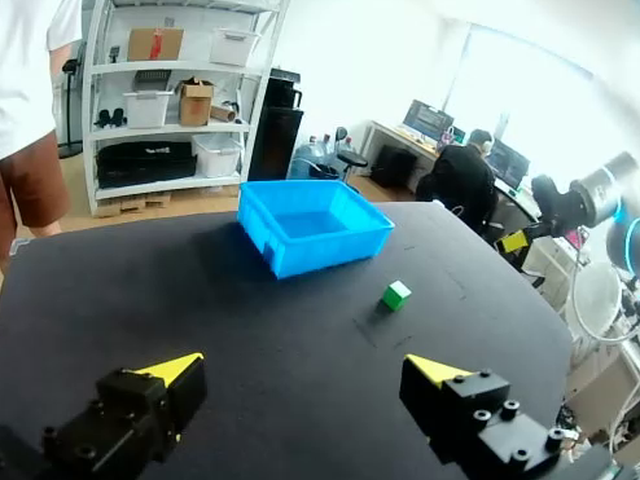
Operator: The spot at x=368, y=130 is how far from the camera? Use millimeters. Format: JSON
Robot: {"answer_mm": 2729}
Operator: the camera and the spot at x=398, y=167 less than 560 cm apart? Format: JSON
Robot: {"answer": true}
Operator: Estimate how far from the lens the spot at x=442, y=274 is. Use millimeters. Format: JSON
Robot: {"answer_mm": 531}
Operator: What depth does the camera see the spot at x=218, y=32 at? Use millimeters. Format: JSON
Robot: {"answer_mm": 1125}
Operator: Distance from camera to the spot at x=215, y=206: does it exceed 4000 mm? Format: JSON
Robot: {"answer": false}
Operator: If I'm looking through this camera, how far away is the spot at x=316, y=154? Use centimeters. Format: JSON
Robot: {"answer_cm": 227.1}
